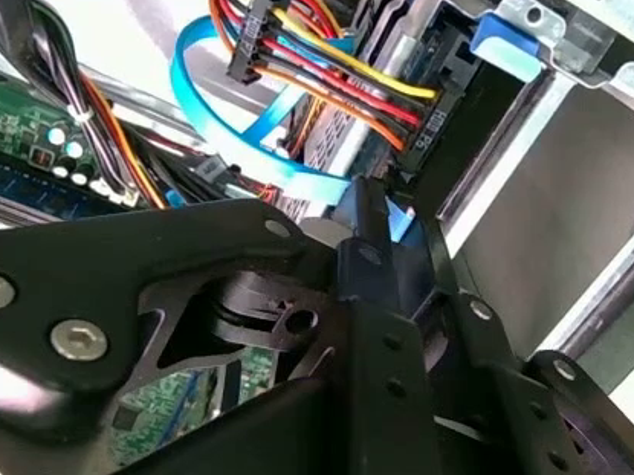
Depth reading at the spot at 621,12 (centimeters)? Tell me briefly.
12.9 cm or so.
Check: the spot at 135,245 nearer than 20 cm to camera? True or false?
True
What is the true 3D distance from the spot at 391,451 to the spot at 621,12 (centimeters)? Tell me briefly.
Around 11.0 cm.
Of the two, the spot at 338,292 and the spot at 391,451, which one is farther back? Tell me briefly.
My answer is the spot at 338,292.
